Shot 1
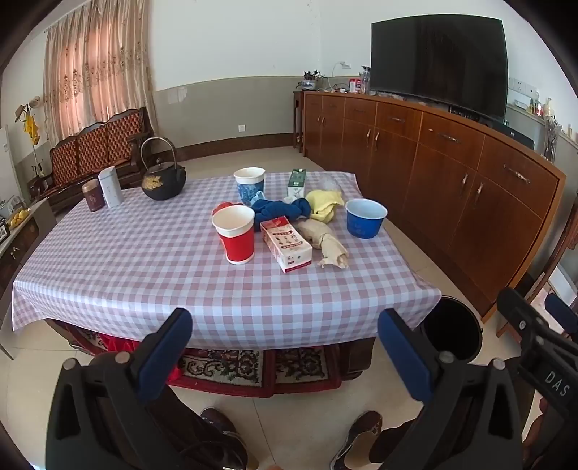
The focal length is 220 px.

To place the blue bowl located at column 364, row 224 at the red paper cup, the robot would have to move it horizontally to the left in the image.
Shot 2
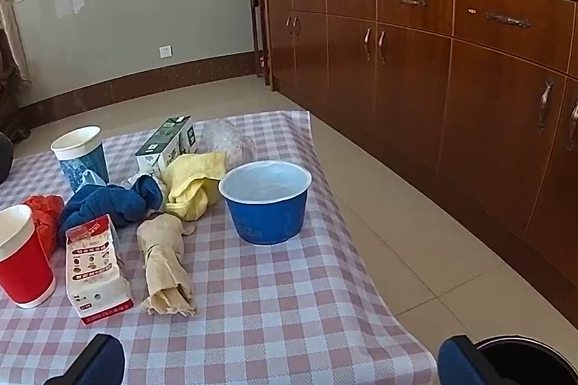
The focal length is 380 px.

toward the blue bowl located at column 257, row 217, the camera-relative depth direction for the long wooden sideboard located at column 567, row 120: closer
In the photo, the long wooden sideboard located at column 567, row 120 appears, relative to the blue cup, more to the right.
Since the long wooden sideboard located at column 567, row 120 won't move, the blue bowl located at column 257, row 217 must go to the right in the image to meet it.
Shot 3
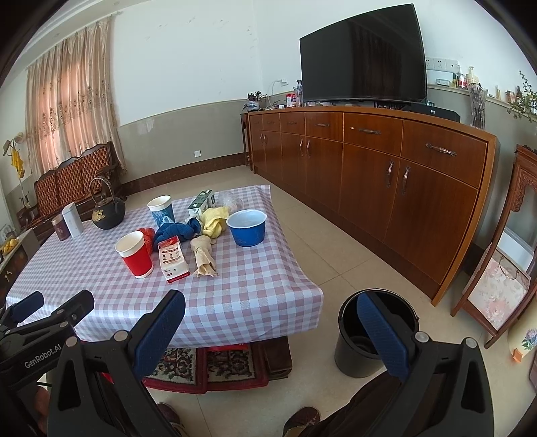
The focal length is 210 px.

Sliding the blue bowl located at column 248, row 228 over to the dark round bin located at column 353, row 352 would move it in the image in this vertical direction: down.
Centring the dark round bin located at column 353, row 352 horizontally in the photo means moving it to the left.
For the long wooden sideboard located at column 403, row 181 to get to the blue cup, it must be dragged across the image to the left.
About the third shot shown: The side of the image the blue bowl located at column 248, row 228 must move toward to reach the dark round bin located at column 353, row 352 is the right.
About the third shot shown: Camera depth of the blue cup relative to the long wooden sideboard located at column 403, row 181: closer.
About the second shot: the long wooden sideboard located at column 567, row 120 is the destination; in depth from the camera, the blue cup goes farther
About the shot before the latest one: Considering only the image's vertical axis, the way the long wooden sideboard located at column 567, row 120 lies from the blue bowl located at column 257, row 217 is up.
